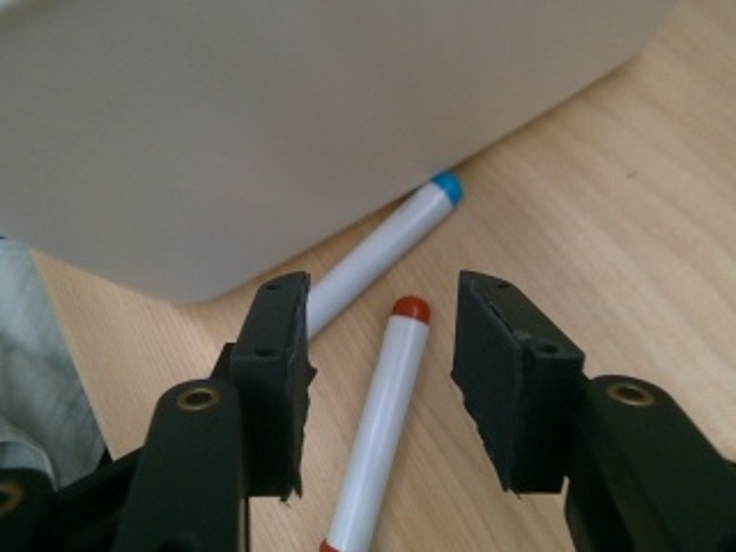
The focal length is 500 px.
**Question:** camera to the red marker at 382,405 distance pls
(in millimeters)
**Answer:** 176 mm

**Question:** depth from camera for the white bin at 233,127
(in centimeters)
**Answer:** 10.9 cm

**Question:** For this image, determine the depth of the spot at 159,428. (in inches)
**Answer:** 2.4 in

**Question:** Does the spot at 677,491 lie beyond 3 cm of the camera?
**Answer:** Yes

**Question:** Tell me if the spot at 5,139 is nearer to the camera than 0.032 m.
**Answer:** No

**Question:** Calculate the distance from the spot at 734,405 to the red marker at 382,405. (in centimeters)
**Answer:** 12.2 cm

